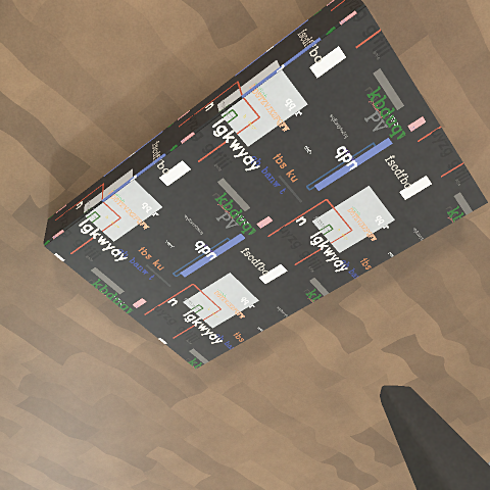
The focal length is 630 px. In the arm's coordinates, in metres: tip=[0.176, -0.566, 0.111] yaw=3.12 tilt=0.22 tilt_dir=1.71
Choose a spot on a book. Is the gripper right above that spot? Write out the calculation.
Book: at (270, 191)
Where the gripper would land: (141, 49)
Error right in the image ≈ 0.061 m
Error up in the image ≈ -0.059 m
Image right, in the arm's axes = (cos(yaw), sin(yaw)) = (cos(3.12), sin(3.12)) = (-1.000, 0.022)
Image up, in the arm's axes = (-sin(yaw), cos(yaw)) = (-0.022, -1.000)
Move = error right × image right + error up × image up = 0.061 × (-1.000, 0.022) + (-0.059) × (-0.022, -1.000) = (-0.060, 0.060) m
Goal = tip + move = (0.176, -0.566) + (-0.060, 0.060) = (0.116, -0.506) m
Distance to move = √((-0.060)² + 0.060²) = 0.085 m
Lined up (within 0.02 m)? 0.085 ≥ 0.02, so no
